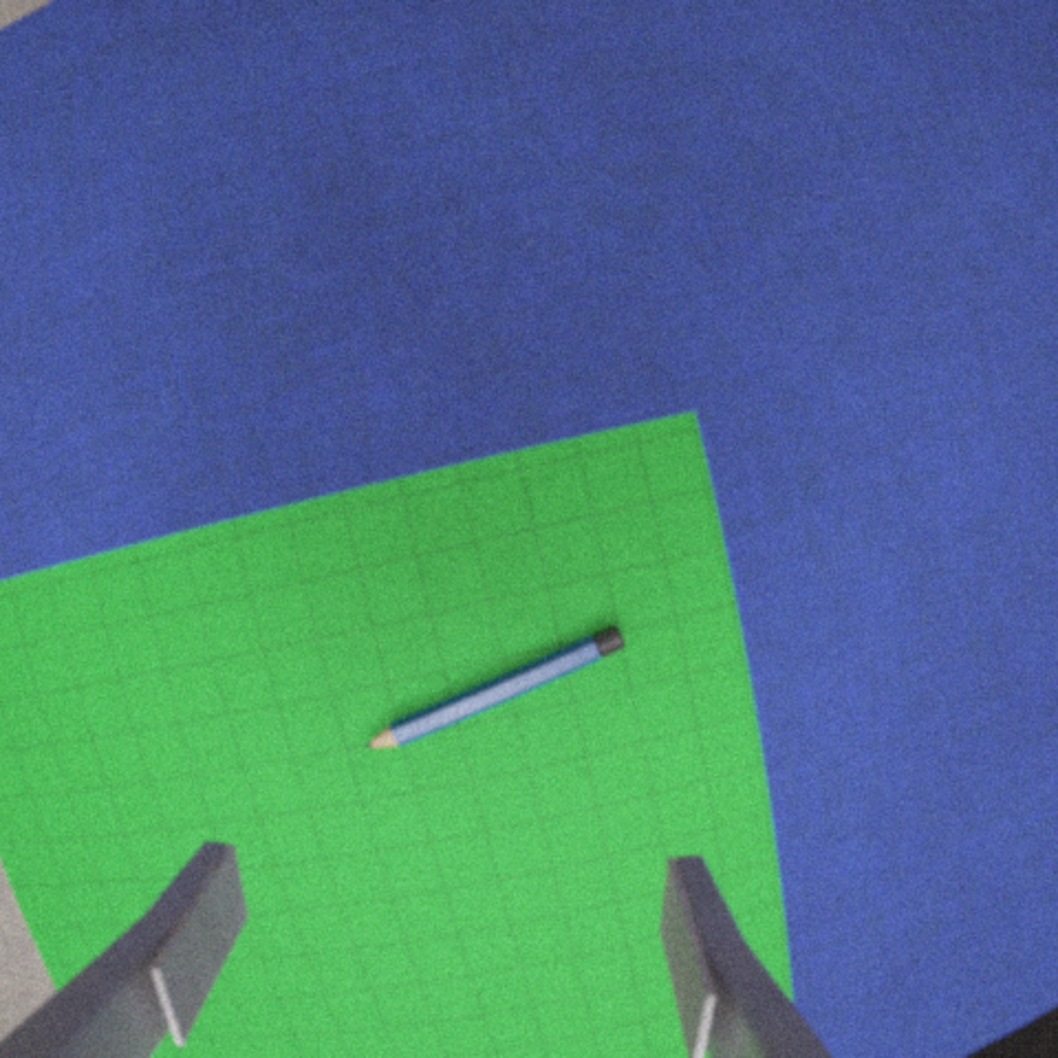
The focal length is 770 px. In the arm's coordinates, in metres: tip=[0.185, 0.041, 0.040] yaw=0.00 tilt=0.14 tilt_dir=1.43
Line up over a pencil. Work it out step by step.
Pencil: at (501, 688)
Going straight down, the gripper lands at: (474, 727)
Error right in the picture ≈ 0.008 m
Error up in the picture ≈ 0.014 m
Picture right, in the arm's axes = (cos(yaw), sin(yaw)) = (cos(0.00), sin(0.00)) = (1.000, 0.000)
Picture up, in the arm's axes = (-sin(yaw), cos(yaw)) = (0.000, 1.000)
Move = error right · picture right + error up · picture up = 0.008 · (1.000, 0.000) + 0.014 · (0.000, 1.000) = (0.008, 0.014) m
New position = tip + move = (0.185, 0.041) + (0.008, 0.014) = (0.193, 0.055) m
Distance to move = √(0.008² + 0.014²) = 0.016 m
Lined up to begin with (within 0.02 m)? 0.016 < 0.02, so yes
